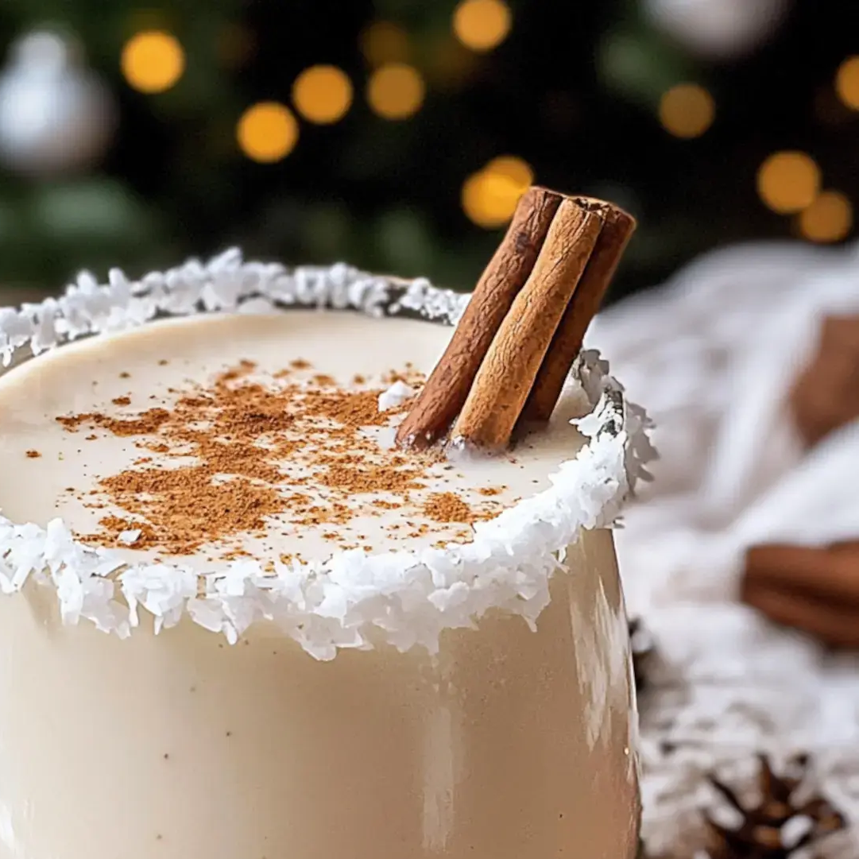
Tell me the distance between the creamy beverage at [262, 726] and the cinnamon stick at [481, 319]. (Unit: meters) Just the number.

0.07

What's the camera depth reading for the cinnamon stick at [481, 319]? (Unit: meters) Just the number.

0.32

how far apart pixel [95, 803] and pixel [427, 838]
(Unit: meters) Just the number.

0.04

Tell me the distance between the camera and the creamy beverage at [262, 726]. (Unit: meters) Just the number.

0.28

